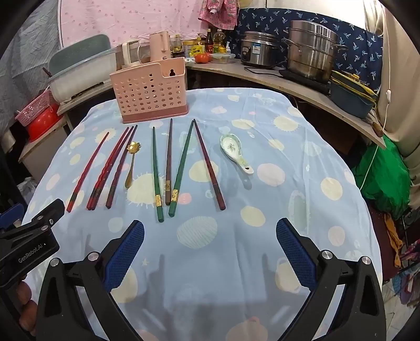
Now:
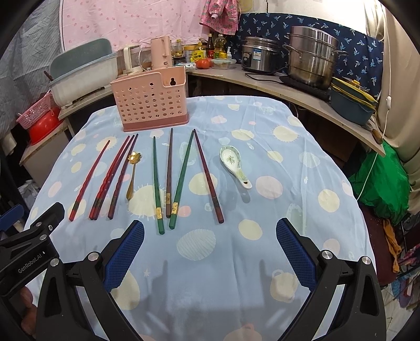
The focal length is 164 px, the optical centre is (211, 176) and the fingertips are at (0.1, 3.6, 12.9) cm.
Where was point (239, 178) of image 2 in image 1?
[240, 164]
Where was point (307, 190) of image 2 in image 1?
[310, 177]
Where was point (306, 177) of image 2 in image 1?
[308, 165]
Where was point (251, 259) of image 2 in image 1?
[254, 246]
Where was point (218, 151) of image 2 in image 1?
[218, 140]
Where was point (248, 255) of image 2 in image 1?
[251, 242]
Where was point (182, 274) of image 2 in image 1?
[182, 265]
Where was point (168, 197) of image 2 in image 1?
[167, 185]
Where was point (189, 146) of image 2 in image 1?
[189, 135]
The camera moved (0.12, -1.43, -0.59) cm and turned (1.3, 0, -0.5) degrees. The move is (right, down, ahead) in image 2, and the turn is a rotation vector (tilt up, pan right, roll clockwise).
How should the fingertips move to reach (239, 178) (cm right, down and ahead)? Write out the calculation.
Match in image 1: (240, 164)
Lens distortion: small
Corrected for the turn = (240, 164) rotated by (-1.3, 0, 0.5) degrees = (240, 168)
Disparity in y = 168 - 178 = -10 px
Pixels from centre = 168 - 176 = -8 px
Depth = (focal length * move down - pixels from centre * move ahead) / disparity = (164 * (-1.43) - (-8) * (-0.59)) / (-10) = (-234.52 - 4.72) / (-10) = -239.24 / (-10) = 23.9 cm
Right of the camera = (x - centre x) * depth / focal length = (239 - 211) * 23.9 / 164 = 4.1 cm
Down from the camera = (y - centre y) * depth / focal length = (178 - 176) * 23.9 / 164 = 0.3 cm
From the fingertips = (right, down, depth) - fingertips = (4.1, 0.3, 23.9) - (0.1, 3.6, 12.9) = (4.0, -3.3, 11.0) cm
Between the fingers? no
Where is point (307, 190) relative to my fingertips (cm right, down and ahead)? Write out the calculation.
Match in image 1: (310, 177)
Lens distortion: too large to triangulate
Depth ~ 24.1 cm
Right of the camera ~ 16.3 cm
Down from the camera ~ 2.3 cm
From the fingertips = (right, down, depth) - fingertips = (16.3, 2.3, 24.1) - (0.1, 3.6, 12.9) = (16.2, -1.3, 11.2) cm
Between the fingers? no
